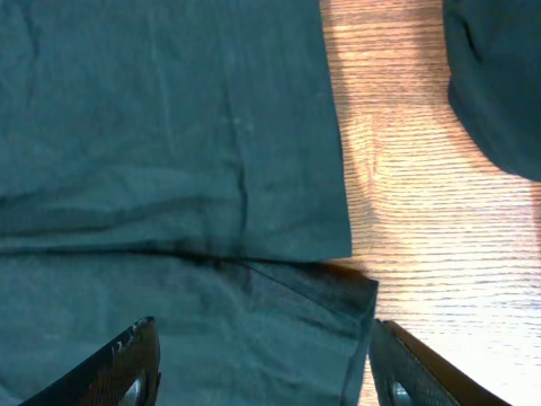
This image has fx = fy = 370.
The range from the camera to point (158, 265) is 20 cm.
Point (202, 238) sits 20 cm from the camera.
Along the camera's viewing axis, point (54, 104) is 20 cm out.
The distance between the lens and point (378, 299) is 19 cm.
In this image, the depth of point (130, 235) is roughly 20 cm.
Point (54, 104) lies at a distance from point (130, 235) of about 8 cm.
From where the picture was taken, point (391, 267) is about 19 cm away.
